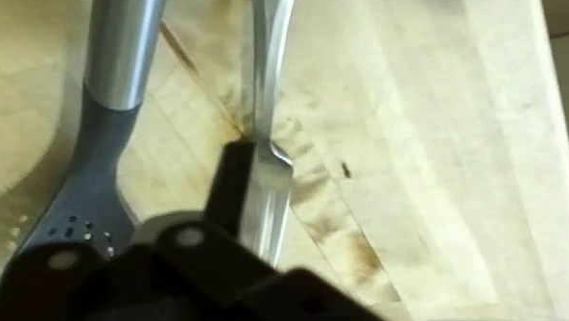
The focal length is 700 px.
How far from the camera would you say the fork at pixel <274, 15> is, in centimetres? 22.0 cm
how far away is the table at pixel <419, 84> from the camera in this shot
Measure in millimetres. 245 mm
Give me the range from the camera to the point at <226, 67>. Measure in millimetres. 247 mm
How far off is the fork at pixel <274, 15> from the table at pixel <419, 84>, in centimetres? 5.9 cm
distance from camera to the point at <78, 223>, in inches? 11.9 in
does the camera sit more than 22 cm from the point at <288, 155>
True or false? true
